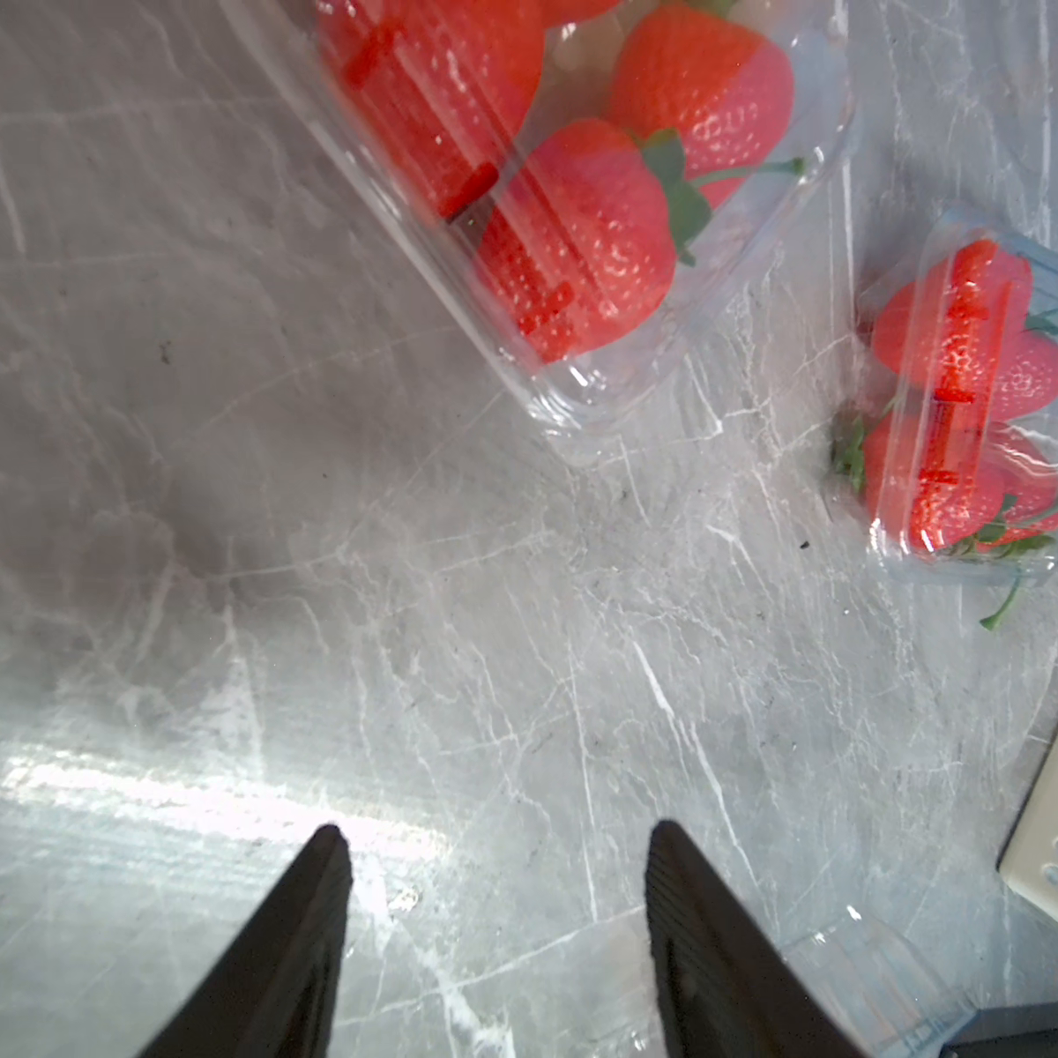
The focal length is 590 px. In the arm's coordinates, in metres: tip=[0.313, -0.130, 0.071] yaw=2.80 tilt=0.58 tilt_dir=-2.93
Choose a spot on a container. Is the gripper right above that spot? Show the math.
Container: at (582, 152)
Going straight down, the gripper lands at: (391, 703)
Offset right in the picture ≈ 0.026 m
Offset up in the picture ≈ 0.108 m
Picture right, in the arm's axes = (cos(yaw), sin(yaw)) = (cos(2.80), sin(2.80)) = (-0.942, 0.335)
Picture up, in the arm's axes = (-sin(yaw), cos(yaw)) = (-0.335, -0.942)
Move = offset right × picture right + offset up × picture up = 0.026 × (-0.942, 0.335) + 0.108 × (-0.335, -0.942) = (-0.061, -0.093) m
New position = tip + move = (0.313, -0.130) + (-0.061, -0.093) = (0.252, -0.223) m
Length of the move = √((-0.061)² + (-0.093)²) = 0.111 m
Lined up (within 0.02 m)? 0.111 ≥ 0.02, so no
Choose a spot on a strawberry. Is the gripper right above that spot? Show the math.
Strawberry: at (435, 63)
Going straight down, the gripper lands at: (391, 703)
Offset right in the picture ≈ -0.001 m
Offset up in the picture ≈ 0.115 m
Picture right, in the arm's axes = (cos(yaw), sin(yaw)) = (cos(2.80), sin(2.80)) = (-0.942, 0.335)
Picture up, in the arm's axes = (-sin(yaw), cos(yaw)) = (-0.335, -0.942)
Move = offset right × picture right + offset up × picture up = -0.001 × (-0.942, 0.335) + 0.115 × (-0.335, -0.942) = (-0.038, -0.109) m
New position = tip + move = (0.313, -0.130) + (-0.038, -0.109) = (0.275, -0.239) m
Length of the move = √((-0.038)² + (-0.109)²) = 0.115 m
Lined up (within 0.02 m)? 0.115 ≥ 0.02, so no
